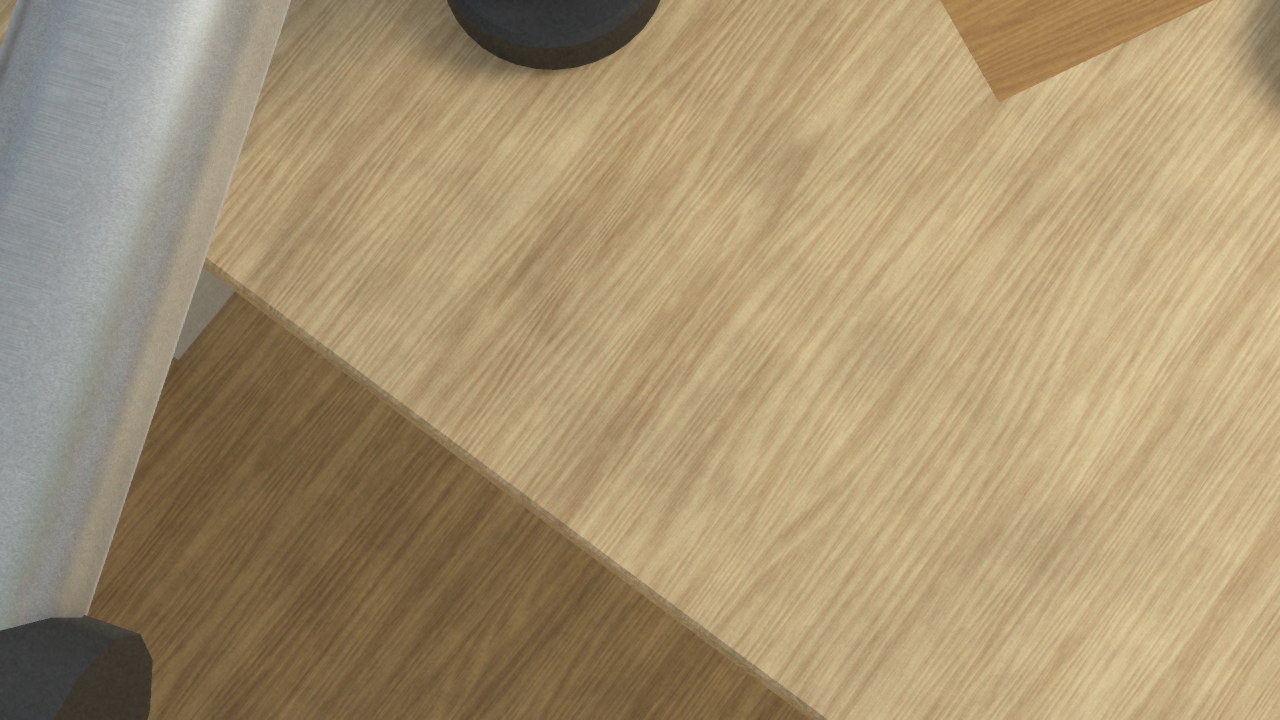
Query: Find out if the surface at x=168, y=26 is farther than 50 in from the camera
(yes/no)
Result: No
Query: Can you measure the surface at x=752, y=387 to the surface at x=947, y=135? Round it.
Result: Around 6 in
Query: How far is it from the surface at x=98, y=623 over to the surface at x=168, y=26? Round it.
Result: Around 6 in
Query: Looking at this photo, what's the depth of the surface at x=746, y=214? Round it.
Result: Around 41 in
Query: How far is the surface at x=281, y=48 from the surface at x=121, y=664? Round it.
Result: Around 23 in
